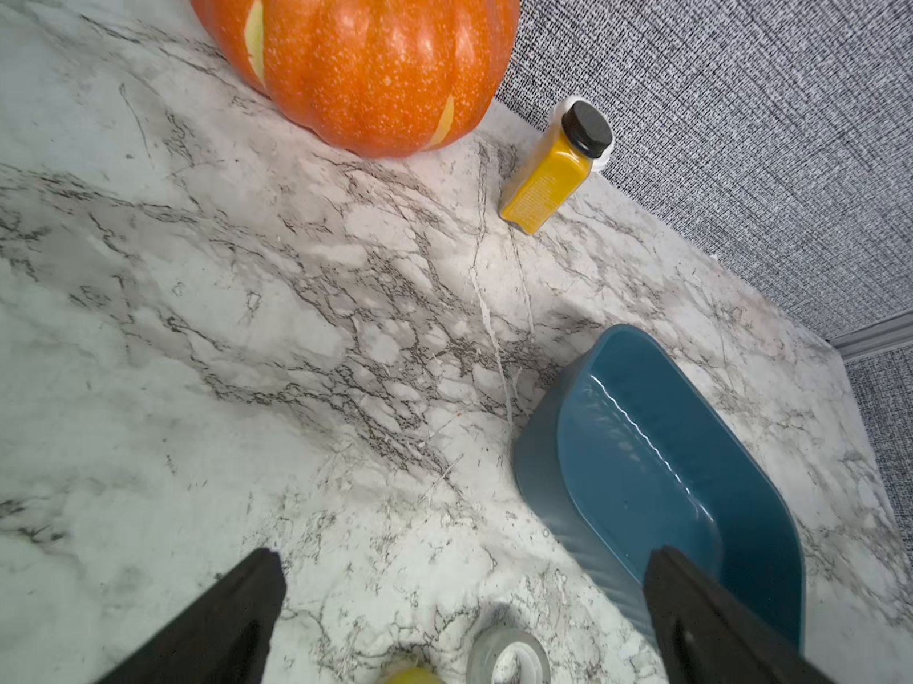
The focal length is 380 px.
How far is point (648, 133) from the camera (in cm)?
47.8
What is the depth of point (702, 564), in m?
0.33
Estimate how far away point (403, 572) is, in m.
0.22
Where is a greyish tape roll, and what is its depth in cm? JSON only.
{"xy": [504, 642], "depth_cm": 21.7}
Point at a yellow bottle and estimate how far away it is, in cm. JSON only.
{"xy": [577, 138], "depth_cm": 29.3}
